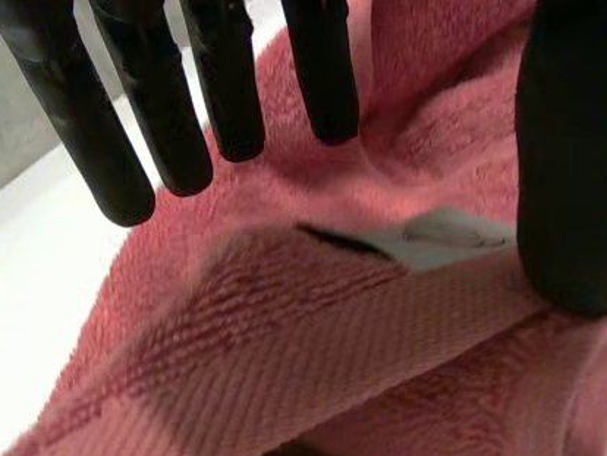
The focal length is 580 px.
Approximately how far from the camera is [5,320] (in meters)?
0.385

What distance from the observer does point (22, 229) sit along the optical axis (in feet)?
1.639

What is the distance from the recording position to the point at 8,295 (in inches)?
16.22

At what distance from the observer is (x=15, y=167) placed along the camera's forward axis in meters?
0.678

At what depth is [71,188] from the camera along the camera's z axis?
20.57 inches

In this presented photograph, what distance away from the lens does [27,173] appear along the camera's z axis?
2.198 ft

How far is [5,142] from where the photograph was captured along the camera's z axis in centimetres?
66.7

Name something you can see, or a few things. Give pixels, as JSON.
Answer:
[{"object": "cloth", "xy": [327, 377]}, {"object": "white label", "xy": [452, 236]}]
